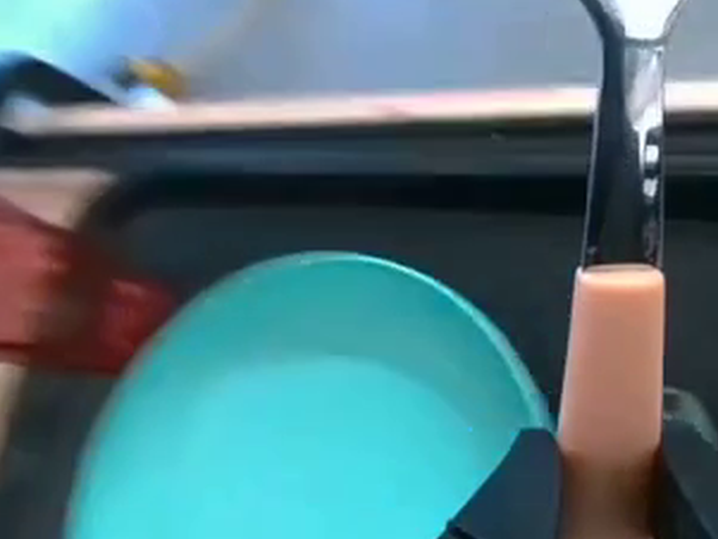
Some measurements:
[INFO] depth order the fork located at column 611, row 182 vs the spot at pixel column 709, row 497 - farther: the fork located at column 611, row 182
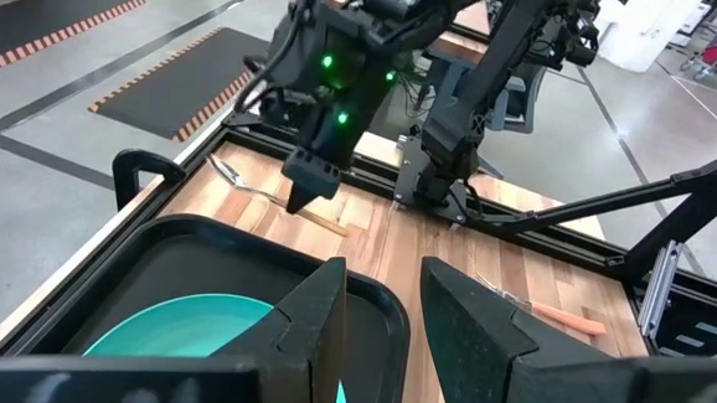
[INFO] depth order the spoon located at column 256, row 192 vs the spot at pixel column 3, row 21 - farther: the spot at pixel column 3, row 21
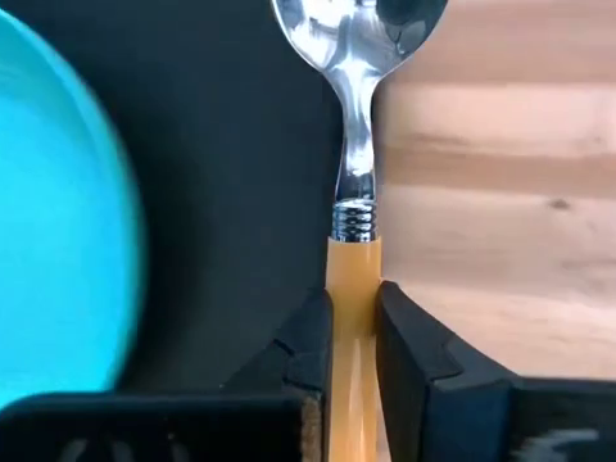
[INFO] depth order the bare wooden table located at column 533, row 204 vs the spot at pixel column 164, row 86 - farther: the spot at pixel column 164, row 86
